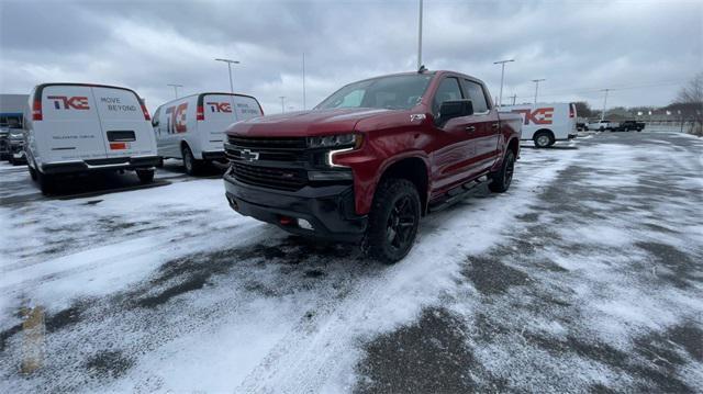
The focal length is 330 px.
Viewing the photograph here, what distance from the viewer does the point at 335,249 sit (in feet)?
11.9

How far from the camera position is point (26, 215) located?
4.97m

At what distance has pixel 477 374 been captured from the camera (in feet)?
6.09

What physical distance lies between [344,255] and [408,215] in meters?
0.78

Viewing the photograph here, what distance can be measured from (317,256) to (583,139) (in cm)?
2908

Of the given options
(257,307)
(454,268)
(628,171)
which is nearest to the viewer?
(257,307)

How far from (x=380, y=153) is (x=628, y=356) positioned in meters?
2.08

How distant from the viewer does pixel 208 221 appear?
461 cm

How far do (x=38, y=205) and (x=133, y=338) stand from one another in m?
5.14

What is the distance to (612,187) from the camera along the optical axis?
23.1ft

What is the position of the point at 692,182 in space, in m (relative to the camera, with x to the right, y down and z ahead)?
(7.70, -0.32, 7.51)

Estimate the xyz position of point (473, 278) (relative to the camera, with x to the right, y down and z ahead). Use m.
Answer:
(1.09, 0.72, 2.95)

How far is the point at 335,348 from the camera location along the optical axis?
2.08m

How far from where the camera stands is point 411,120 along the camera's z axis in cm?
310

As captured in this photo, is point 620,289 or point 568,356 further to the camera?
point 620,289

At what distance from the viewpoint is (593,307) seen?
2.50 m

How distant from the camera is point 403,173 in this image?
329 cm

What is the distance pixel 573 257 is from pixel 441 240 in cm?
132

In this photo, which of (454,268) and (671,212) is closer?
(454,268)

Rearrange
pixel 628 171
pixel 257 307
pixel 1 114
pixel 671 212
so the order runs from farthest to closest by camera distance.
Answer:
1. pixel 1 114
2. pixel 628 171
3. pixel 671 212
4. pixel 257 307

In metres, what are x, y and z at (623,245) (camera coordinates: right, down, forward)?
(3.05, 0.54, 3.74)

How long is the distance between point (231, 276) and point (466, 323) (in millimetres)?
2020

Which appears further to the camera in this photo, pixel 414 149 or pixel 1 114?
pixel 1 114
